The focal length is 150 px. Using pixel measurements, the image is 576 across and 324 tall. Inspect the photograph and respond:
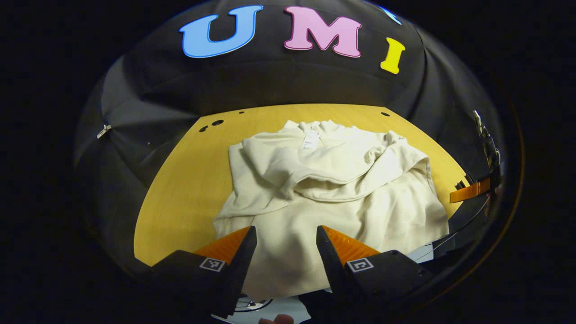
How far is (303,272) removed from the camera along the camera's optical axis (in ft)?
0.451

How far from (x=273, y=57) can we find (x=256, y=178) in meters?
0.531

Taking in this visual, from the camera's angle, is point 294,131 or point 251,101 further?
point 251,101

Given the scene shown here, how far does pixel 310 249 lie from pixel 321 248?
7.4 cm

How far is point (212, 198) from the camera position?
9.95 inches

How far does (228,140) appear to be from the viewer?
1.432 ft

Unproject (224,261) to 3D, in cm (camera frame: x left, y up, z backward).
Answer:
(3.9, -6.8, -6.5)

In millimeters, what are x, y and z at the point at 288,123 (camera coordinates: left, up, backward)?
(-5, 162, -477)

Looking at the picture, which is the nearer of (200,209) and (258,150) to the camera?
(200,209)

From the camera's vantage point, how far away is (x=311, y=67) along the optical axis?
1.559 ft

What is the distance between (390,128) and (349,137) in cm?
27.1

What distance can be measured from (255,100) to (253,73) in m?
0.163

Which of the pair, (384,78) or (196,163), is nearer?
(196,163)

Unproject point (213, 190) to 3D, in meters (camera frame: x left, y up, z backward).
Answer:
(0.152, -0.059, -0.270)

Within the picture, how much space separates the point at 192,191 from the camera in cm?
26.8

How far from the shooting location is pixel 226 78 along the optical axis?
1.530 feet

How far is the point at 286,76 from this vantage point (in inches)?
20.24

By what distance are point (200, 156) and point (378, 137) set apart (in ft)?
1.859

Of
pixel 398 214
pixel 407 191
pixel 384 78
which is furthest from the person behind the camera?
pixel 384 78

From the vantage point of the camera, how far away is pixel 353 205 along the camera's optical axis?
0.215m

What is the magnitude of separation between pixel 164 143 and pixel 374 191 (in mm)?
879

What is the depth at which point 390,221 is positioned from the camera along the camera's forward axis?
0.564 feet

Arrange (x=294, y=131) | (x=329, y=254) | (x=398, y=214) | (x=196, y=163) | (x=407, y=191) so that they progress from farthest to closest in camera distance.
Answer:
1. (x=294, y=131)
2. (x=196, y=163)
3. (x=407, y=191)
4. (x=398, y=214)
5. (x=329, y=254)
